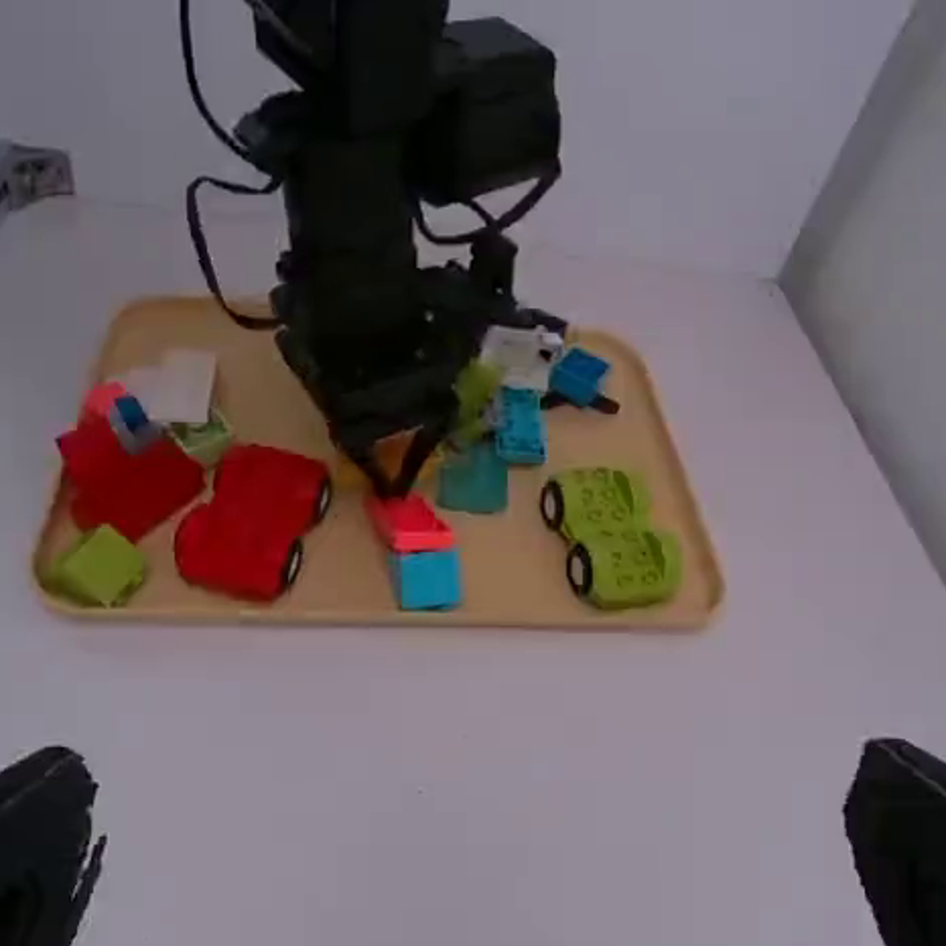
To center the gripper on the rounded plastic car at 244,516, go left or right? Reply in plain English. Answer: For alignment with the rounded plastic car at 244,516, the direction of travel is left.
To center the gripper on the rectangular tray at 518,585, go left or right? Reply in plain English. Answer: For alignment with the rectangular tray at 518,585, the direction of travel is right.
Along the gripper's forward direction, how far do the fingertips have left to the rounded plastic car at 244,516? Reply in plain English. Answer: Counting only the direction the gripper points, the rounded plastic car at 244,516 is ahead of the jaw tips by 30.2 centimetres.
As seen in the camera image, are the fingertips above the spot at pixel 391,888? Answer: Yes.
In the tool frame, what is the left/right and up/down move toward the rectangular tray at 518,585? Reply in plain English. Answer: To center the rectangular tray at 518,585 on the tool axis, the gripper moves 2.6 centimetres to the right and 17.0 centimetres down.
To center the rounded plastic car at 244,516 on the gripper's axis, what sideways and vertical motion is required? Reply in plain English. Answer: In the gripper frame, pointing the fingers straight at the rounded plastic car at 244,516 calls for a shift of 12.1 centimetres to the left and 12.0 centimetres down.
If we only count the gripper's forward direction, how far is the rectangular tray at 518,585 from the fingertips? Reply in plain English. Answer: The fingertips would draw even with the rectangular tray at 518,585 after a forward move of 31.4 centimetres.
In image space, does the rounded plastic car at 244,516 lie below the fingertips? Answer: No.
